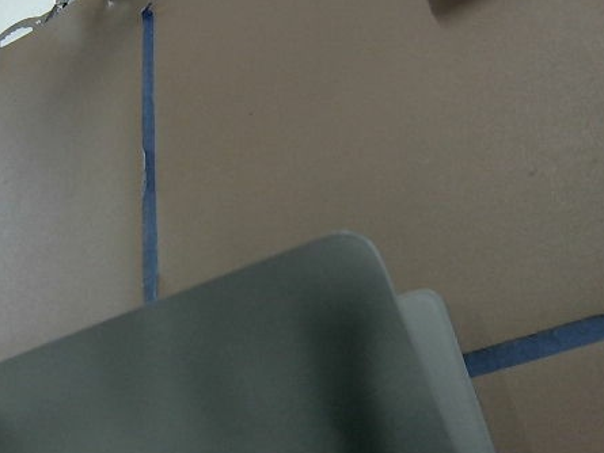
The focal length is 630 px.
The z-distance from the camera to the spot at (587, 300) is 24.9 centimetres.
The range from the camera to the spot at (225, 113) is 39.0 centimetres.
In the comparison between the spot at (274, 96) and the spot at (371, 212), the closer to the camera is the spot at (371, 212).
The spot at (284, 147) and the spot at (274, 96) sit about 4.2 centimetres from each other.
